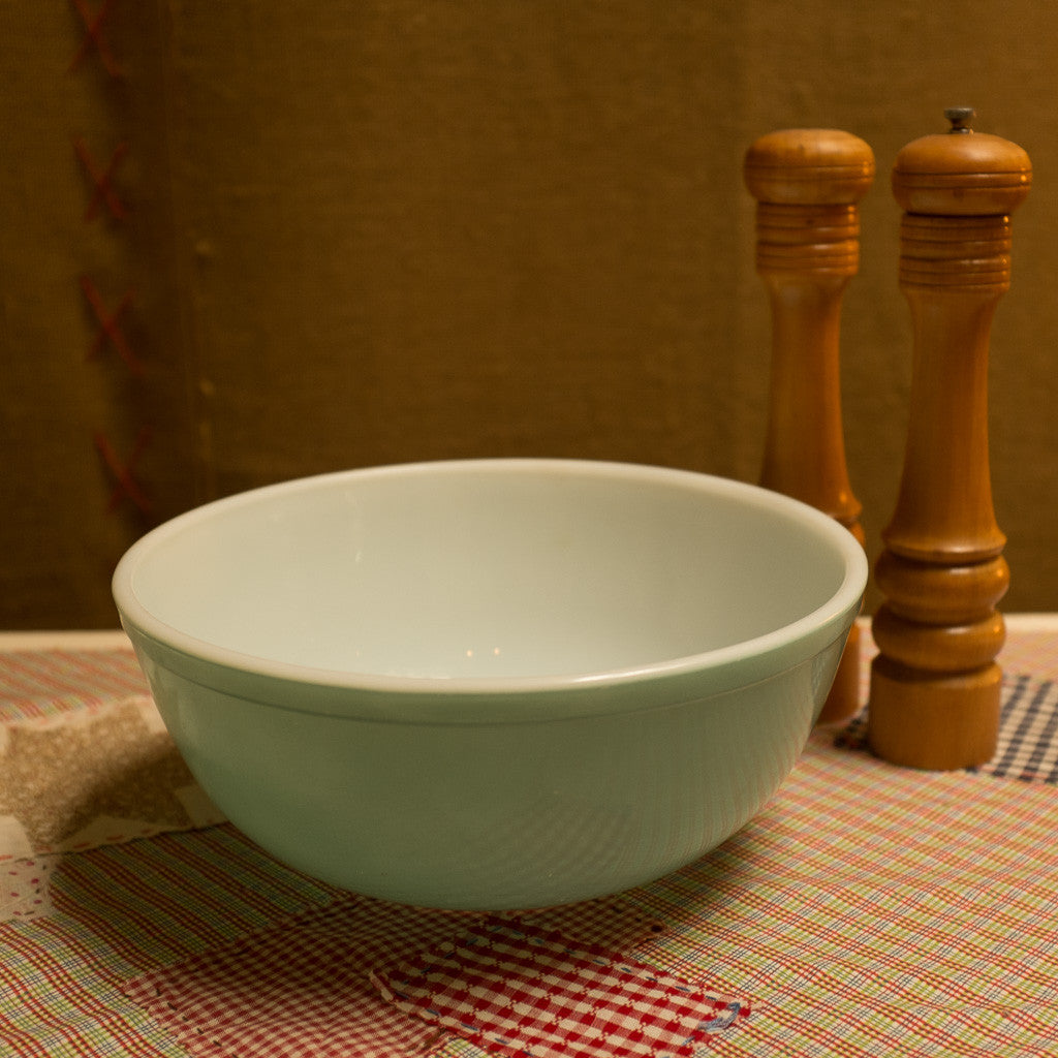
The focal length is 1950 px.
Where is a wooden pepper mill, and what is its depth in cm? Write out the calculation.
Position in the image: (946, 457)
Edges: (931, 764), (963, 107)
Span in pixels = √((963 - 931)² + (764 - 107)²) = 658 px
Real span ≈ 26.8 cm
Depth = focal length × real span / span in pixels = 1950 × 26.8 / 658 = 79.4 cm
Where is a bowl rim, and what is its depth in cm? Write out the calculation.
Position in the image: (502, 685)
Edges: (117, 600), (868, 573)
Span in pixels = √((868 - 117)² + (600 - 573)²) = 751 px
Real span ≈ 24.6 cm
Depth = focal length × real span / span in pixels = 1950 × 24.6 / 751 = 63.9 cm
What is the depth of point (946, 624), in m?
0.80
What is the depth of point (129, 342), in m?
1.09
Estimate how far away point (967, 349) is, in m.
0.78
